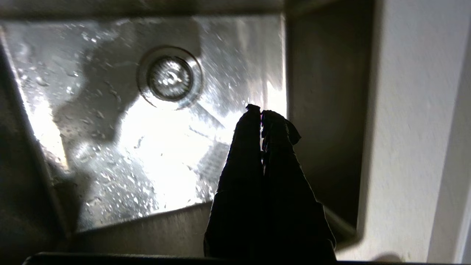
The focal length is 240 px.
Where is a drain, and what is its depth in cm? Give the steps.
Location: (169, 71)
Endpoints: (137, 78), (201, 78)
Size in pixels = 201 − 137 = 64 px
Real size ≈ 11.2 cm
Depth = focal length × real size / size in pixels = 240 × 11.2 / 64 = 42.0 cm
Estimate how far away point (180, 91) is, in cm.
44.6
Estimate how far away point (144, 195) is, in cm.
48.6
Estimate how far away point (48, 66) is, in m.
0.37
